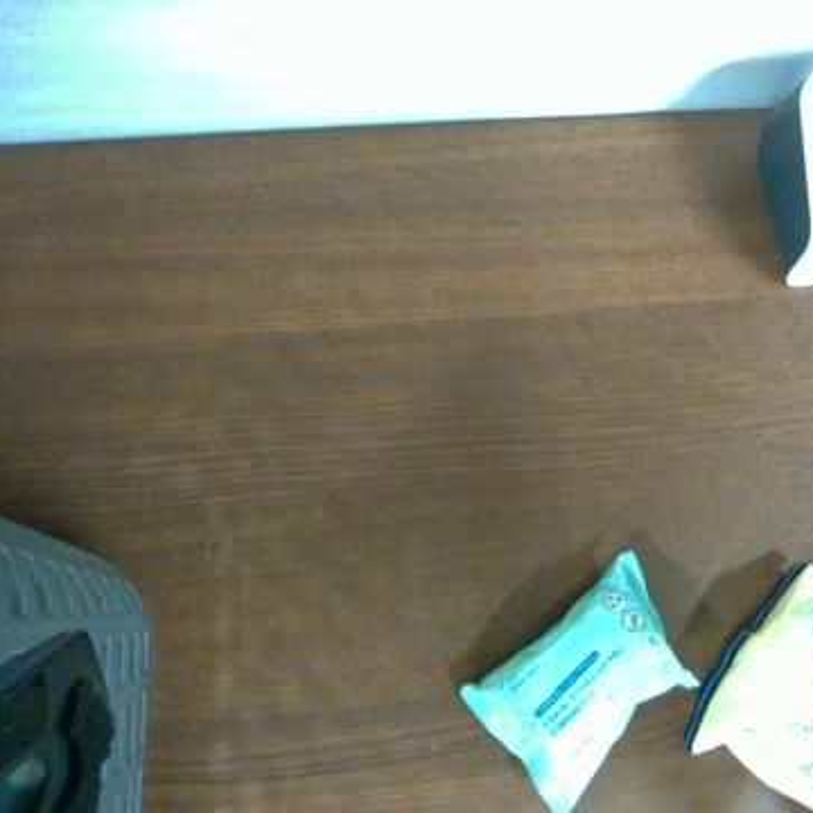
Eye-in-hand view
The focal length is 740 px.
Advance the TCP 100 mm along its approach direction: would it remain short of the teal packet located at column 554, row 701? yes
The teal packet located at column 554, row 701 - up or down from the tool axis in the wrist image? down
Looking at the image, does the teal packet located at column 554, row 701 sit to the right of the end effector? yes
